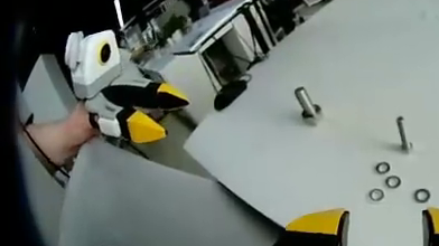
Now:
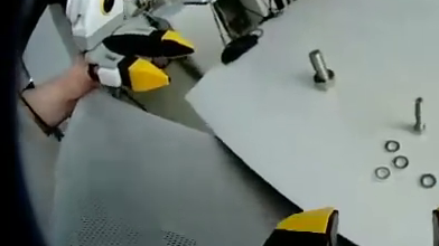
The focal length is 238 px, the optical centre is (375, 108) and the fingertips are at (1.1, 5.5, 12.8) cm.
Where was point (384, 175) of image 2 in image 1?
[378, 197]
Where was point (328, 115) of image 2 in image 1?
[318, 148]
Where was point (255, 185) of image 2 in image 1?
[261, 225]
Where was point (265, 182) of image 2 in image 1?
[268, 220]
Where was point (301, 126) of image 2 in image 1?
[295, 161]
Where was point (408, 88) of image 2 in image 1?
[392, 109]
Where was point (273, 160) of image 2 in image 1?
[273, 197]
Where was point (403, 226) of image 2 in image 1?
[401, 243]
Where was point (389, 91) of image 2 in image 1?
[375, 114]
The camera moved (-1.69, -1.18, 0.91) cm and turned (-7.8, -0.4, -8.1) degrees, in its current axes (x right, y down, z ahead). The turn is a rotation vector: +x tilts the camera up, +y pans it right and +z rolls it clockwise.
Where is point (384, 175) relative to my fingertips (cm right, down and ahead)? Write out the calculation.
In image 1: (378, 197)
Lens distortion: small
Corrected for the turn = (378, 197) rotated by (7.8, 0.4, 8.1) degrees = (370, 161)
Parallax in x = 370 - 384 = -14 px
Pixels from centre = 370 - 375 = -5 px
Depth = (focal length × move right - pixels from centre × move ahead) / parallax = (238 × (-1.69) - (-5) × 0.91) / (-14) = (-402.22 - (-4.55)) / (-14) = -397.67 / (-14) = 28.4 cm
Right of the camera ≈ 1.1 cm
Down from the camera ≈ 8.2 cm
From the fingertips = (right, down, depth) - fingertips = (1.1, 8.2, 28.4) - (1.1, 5.5, 12.8) = (0.0, 2.7, 15.6) cm
Would closing now pinch that exact spot? no
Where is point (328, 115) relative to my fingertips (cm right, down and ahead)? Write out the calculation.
In image 1: (318, 148)
Lens distortion: small
Corrected for the turn = (318, 148) rotated by (7.8, 0.4, 8.1) degrees = (318, 107)
Parallax in x = 318 - 328 = -10 px
Pixels from centre = 318 - 375 = -57 px
Depth = (focal length × move right - pixels from centre × move ahead) / parallax = (238 × (-1.69) - (-57) × 0.91) / (-10) = (-402.22 - (-51.87)) / (-10) = -350.35 / (-10) = 35.0 cm
Right of the camera = (x - centre x) × depth / focal length = (328 - 375) × 35.0 / 238 = -6.9 cm
Down from the camera = (y - centre y) × depth / focal length = (115 - 108) × 35.0 / 238 = 1.0 cm
From the fingertips = (right, down, depth) - fingertips = (-6.9, 1.0, 35.0) - (1.1, 5.5, 12.8) = (-8.0, -4.5, 22.2) cm
Would closing now pinch that exact spot? no
